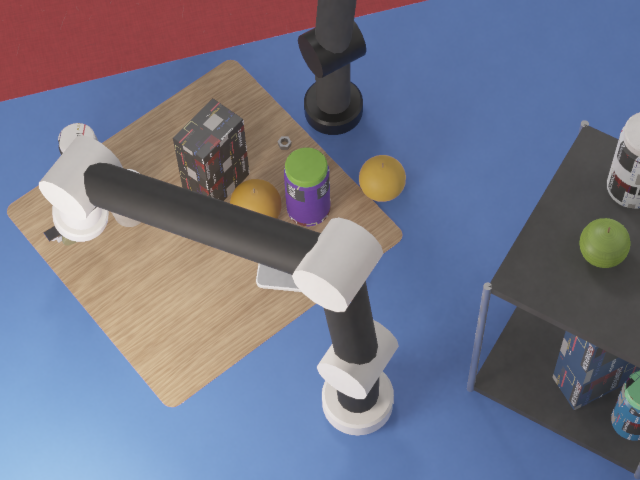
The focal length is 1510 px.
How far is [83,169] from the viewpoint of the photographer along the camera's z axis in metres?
2.02

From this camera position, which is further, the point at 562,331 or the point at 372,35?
the point at 372,35

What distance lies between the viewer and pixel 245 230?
6.212 ft

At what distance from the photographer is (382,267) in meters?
2.32

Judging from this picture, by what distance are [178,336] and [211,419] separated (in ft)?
0.47

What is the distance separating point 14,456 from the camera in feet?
7.16

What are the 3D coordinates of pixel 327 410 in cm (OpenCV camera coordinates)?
(1.1, 24.6, 217.1)

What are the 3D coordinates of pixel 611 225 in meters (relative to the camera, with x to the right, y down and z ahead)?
(0.367, -0.018, 1.898)

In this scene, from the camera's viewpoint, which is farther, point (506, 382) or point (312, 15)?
point (312, 15)

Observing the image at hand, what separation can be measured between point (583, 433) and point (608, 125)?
54.1cm

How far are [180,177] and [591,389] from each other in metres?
0.71

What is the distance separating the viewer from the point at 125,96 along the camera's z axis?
2478 millimetres

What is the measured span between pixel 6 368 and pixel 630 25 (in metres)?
1.17

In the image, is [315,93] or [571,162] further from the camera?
[315,93]

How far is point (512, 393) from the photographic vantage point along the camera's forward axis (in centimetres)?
219.7

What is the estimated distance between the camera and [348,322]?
6.306 ft

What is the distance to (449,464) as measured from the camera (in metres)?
2.16

